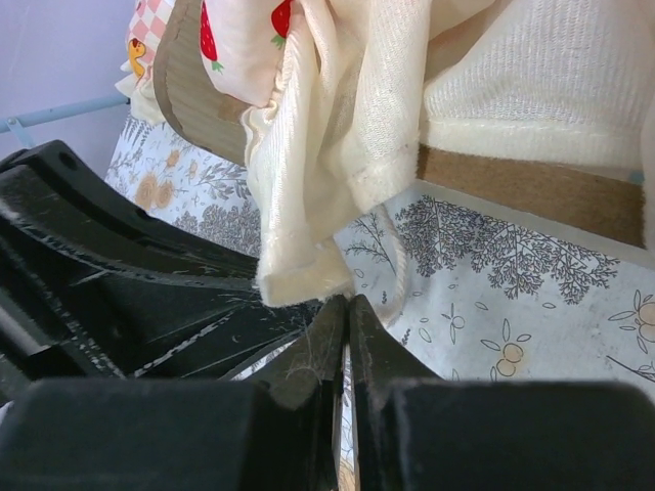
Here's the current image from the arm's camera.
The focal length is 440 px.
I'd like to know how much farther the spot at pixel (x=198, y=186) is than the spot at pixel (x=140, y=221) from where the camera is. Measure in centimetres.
The spot at pixel (x=198, y=186) sits deeper in the scene than the spot at pixel (x=140, y=221), by 25.1 cm.
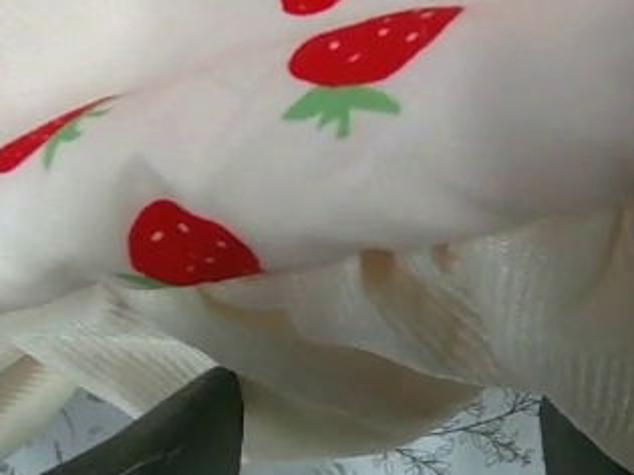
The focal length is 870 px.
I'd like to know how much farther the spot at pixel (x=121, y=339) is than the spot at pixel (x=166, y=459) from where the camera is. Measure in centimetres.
The spot at pixel (x=121, y=339) sits deeper in the scene than the spot at pixel (x=166, y=459), by 3.4 cm.
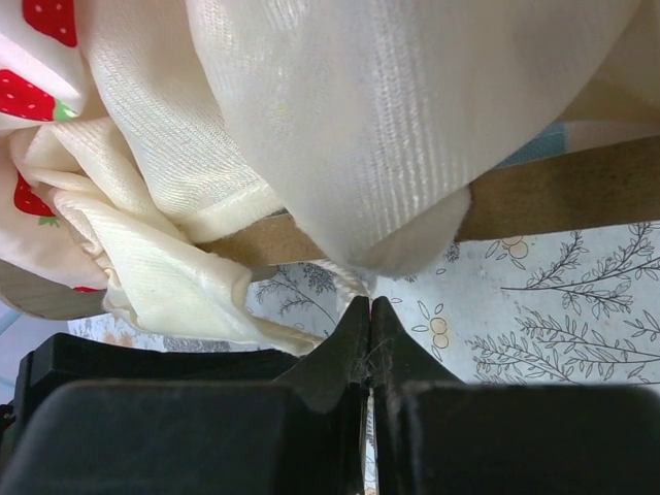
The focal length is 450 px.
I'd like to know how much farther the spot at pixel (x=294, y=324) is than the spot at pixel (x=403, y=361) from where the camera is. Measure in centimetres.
The spot at pixel (x=294, y=324) sits deeper in the scene than the spot at pixel (x=403, y=361), by 21.2 cm.
